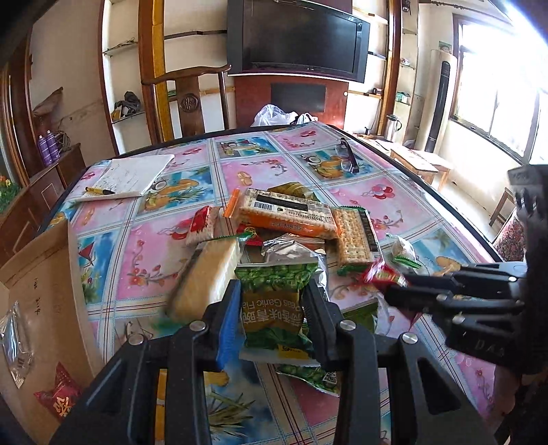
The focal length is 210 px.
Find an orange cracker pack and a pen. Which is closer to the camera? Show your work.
Orange cracker pack: at (291, 214), depth: about 22.0 cm
Pen: at (99, 191), depth: about 31.4 cm
Depths: 22.0 < 31.4
Closer: orange cracker pack
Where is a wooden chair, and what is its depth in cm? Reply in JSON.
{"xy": [187, 99], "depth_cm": 84.8}
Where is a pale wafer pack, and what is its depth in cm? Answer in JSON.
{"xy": [209, 277], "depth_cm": 17.4}
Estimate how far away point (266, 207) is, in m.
0.222
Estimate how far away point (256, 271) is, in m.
0.118
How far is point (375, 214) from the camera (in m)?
0.276
